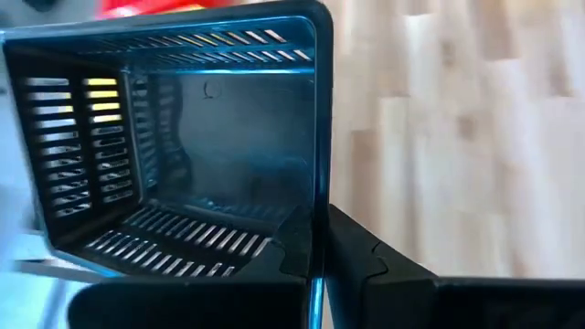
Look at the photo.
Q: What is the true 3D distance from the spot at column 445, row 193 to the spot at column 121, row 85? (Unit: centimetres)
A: 35.7 cm.
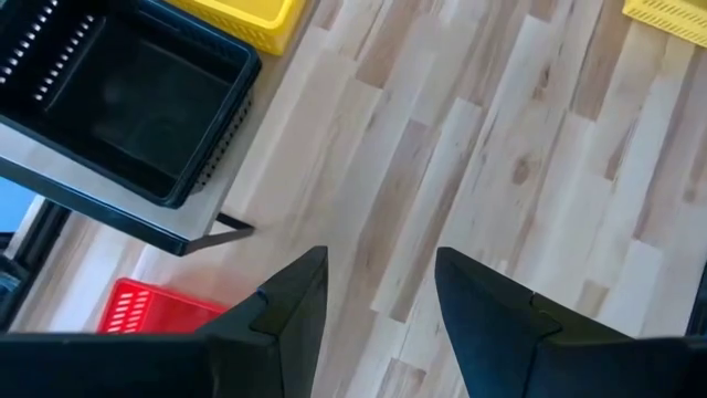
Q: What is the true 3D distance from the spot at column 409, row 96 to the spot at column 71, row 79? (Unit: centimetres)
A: 33.4 cm.
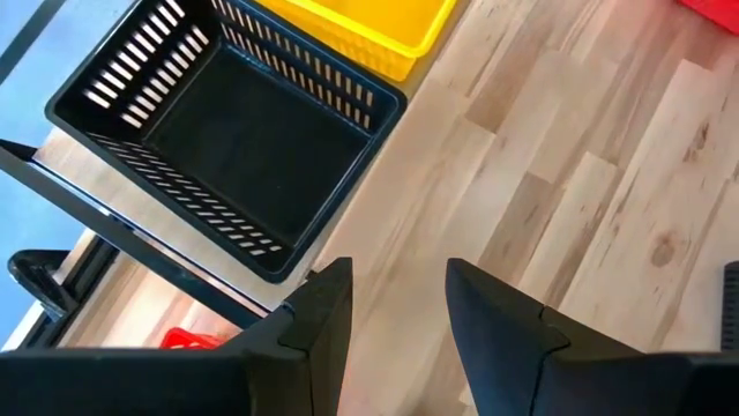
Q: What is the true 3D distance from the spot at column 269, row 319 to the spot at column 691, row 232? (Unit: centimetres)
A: 45.0 cm.
